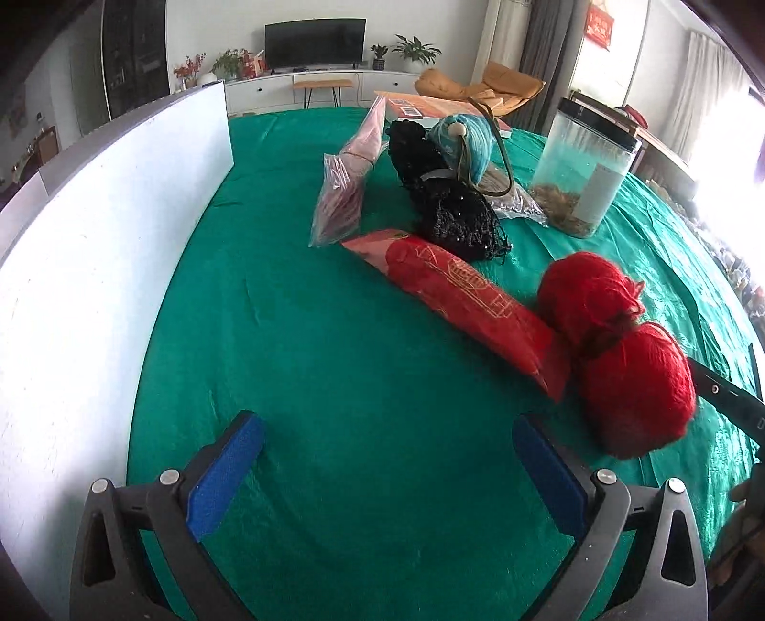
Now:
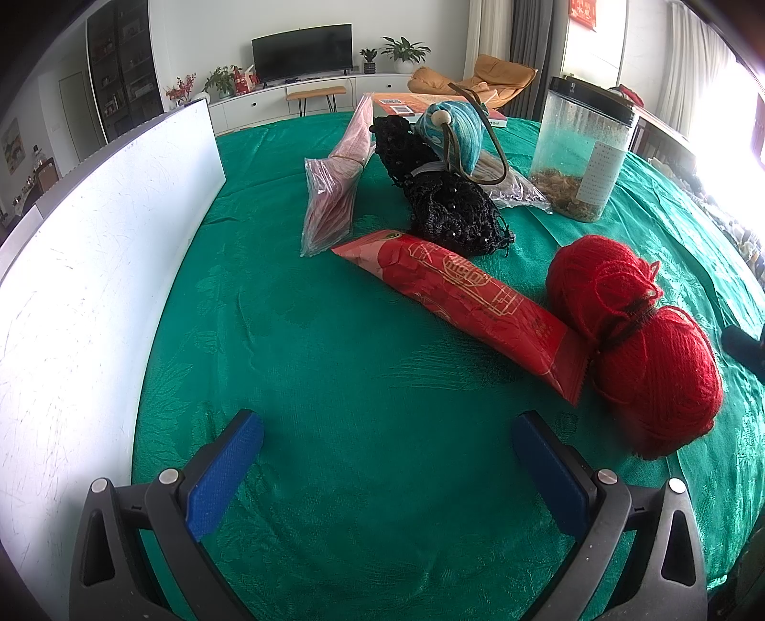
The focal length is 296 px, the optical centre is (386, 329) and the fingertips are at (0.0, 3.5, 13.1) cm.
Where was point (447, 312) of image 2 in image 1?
[447, 312]
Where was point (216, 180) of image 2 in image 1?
[225, 163]
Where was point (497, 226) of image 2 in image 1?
[497, 235]
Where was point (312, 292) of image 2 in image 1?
[319, 282]
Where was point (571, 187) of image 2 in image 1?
[568, 203]
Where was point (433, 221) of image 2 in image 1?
[440, 226]
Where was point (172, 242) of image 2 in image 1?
[179, 222]
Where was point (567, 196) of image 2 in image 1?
[563, 211]
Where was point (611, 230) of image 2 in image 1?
[602, 247]
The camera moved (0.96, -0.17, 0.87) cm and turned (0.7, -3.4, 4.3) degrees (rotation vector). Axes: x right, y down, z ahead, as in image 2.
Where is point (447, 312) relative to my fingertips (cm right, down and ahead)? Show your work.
In image 1: (447, 312)
Lens distortion: small
Corrected for the turn = (447, 312) rotated by (-0.7, 3.4, -4.3) degrees = (464, 310)
Shift in x = 464 - 447 = 17 px
Pixels from centre = 464 - 386 = 78 px
Depth = (focal length * move right - pixels from centre * move ahead) / shift = (296 * 0.96 - 78 * 0.87) / 17 = (284.16 - 67.86) / 17 = 216.3 / 17 = 12.7 cm
Right of the camera = (x - centre x) * depth / focal length = (447 - 386) * 12.7 / 296 = 2.6 cm
Down from the camera = (y - centre y) * depth / focal length = (312 - 329) * 12.7 / 296 = -0.7 cm
Offset = (right, down, depth) - fingertips = (2.6, -0.7, 12.7) - (0.0, 3.5, 13.1) = (2.6, -4.2, -0.4) cm
Is that point where the fingertips would close? no
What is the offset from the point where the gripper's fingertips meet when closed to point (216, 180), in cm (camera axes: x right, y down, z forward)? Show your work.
In image 1: (225, 163)
Lens distortion: too large to triangulate
Depth by eye ~ 22.2 cm
Right of the camera ~ -16.3 cm
Down from the camera ~ -14.3 cm
Offset = (right, down, depth) - fingertips = (-16.3, -14.3, 22.2) - (0.0, 3.5, 13.1) = (-16.3, -17.8, 9.1) cm
Is that point where the fingertips would close? no
